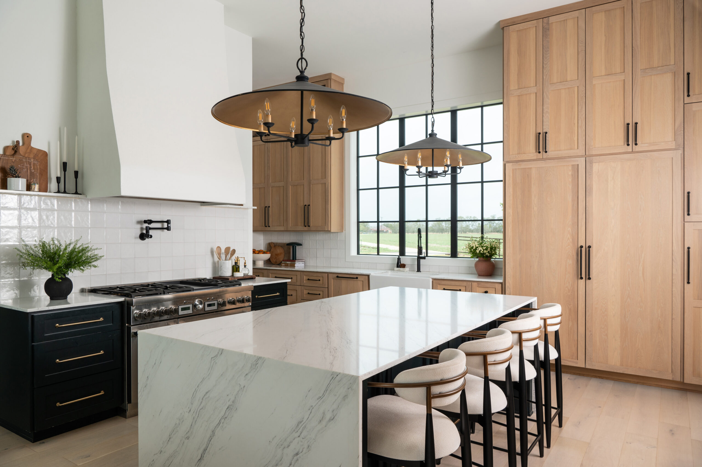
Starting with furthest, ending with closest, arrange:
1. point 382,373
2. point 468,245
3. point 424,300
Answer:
point 468,245 > point 424,300 > point 382,373

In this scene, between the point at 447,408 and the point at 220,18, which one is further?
the point at 220,18

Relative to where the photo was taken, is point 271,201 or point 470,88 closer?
point 470,88

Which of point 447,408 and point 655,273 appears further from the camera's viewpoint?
point 655,273

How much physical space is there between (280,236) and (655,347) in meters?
4.83

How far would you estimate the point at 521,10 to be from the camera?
4301mm

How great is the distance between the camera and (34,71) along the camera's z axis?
336cm

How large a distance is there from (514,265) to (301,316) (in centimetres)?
267

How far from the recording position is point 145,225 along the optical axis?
155 inches

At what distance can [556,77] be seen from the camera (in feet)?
14.0

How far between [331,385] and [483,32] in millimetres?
4374

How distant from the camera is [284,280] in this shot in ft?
15.3

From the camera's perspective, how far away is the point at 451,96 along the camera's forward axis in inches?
212

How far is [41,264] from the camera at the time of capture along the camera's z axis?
3.08 m

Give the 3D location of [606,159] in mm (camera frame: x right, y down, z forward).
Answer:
(2261, -658, 4051)

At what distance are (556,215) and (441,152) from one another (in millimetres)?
1680

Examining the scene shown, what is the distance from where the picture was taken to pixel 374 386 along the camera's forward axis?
1555mm

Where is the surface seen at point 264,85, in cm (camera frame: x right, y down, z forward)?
(-122, -208, 642)

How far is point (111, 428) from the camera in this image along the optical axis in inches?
123

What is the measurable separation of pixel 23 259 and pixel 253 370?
244cm

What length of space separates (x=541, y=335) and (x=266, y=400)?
292 cm

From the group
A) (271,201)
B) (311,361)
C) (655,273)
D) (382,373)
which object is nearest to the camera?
(311,361)

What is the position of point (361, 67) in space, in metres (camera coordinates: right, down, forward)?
(0.13, -2.10, 5.79)
